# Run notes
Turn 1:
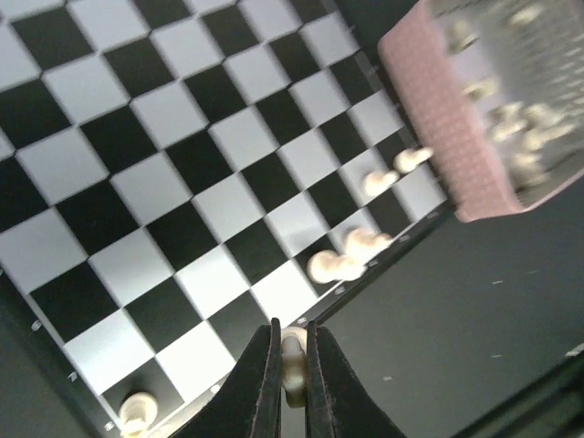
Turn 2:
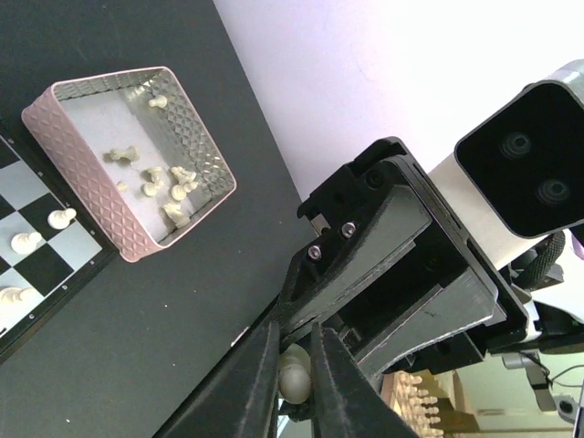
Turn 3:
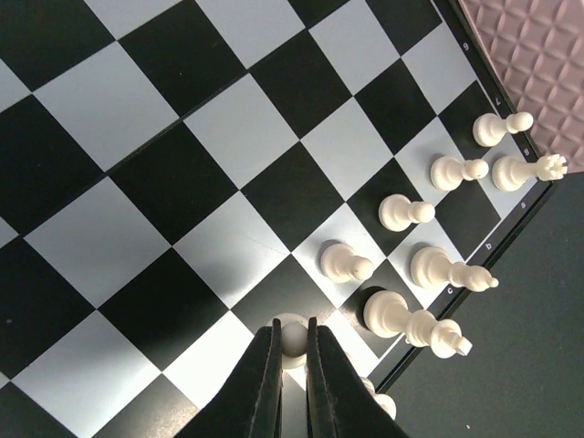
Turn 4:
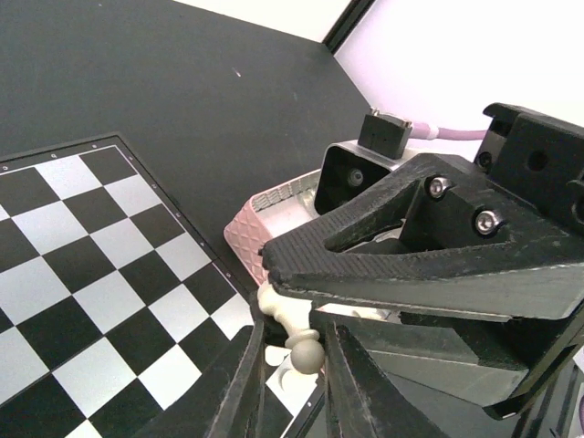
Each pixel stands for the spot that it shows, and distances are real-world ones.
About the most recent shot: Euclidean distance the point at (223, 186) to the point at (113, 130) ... 111 mm
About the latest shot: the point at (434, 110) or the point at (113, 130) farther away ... the point at (434, 110)
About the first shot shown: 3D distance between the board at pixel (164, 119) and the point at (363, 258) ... 152 mm
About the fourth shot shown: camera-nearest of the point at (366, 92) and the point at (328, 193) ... the point at (328, 193)
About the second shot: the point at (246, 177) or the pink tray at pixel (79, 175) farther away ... the point at (246, 177)
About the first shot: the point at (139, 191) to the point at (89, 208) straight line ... 27 mm
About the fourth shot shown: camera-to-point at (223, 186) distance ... 361 mm
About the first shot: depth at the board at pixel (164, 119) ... 207 mm
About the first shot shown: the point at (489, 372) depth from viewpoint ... 293 mm
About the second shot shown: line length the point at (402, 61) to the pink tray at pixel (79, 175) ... 568 mm
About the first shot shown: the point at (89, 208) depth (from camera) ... 189 mm
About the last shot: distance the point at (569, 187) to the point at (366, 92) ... 741 mm
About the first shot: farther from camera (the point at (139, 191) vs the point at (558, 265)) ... the point at (558, 265)
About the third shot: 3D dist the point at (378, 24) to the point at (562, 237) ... 173 mm
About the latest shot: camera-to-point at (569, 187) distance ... 94 mm
